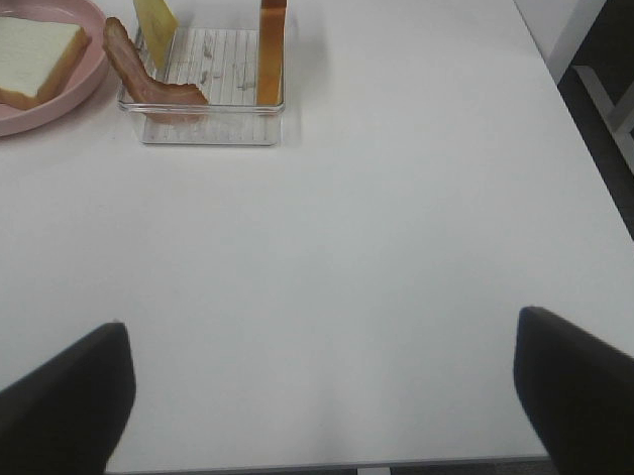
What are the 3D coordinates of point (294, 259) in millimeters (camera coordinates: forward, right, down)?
(385, -17, 17)

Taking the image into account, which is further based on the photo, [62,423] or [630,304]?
[630,304]

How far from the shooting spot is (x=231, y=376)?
1.093ft

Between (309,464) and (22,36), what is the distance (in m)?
0.448

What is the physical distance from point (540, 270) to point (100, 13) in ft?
1.531

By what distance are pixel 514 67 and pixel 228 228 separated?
35.5 cm

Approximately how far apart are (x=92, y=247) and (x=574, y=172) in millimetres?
410

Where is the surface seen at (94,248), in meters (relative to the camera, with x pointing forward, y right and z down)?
(0.379, -0.166, 0.008)

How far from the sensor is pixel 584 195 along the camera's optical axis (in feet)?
1.444

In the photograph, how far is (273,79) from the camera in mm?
430

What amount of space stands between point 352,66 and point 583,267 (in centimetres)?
28.8

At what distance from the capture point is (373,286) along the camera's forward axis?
0.376 metres

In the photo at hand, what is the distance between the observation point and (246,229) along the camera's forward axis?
0.397 metres

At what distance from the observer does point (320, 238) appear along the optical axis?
0.397m

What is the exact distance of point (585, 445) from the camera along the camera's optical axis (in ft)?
0.316

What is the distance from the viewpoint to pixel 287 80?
49.7 cm

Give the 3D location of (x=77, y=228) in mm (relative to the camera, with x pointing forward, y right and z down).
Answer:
(387, -182, -7)

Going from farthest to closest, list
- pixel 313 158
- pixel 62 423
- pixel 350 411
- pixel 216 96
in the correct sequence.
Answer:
pixel 216 96
pixel 313 158
pixel 350 411
pixel 62 423

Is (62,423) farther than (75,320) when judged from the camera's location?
No

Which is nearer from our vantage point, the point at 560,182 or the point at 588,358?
the point at 588,358

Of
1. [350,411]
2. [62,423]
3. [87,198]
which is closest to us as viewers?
[62,423]

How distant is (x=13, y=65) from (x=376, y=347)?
39.5 cm

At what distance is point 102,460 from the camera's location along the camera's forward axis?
4.17 inches
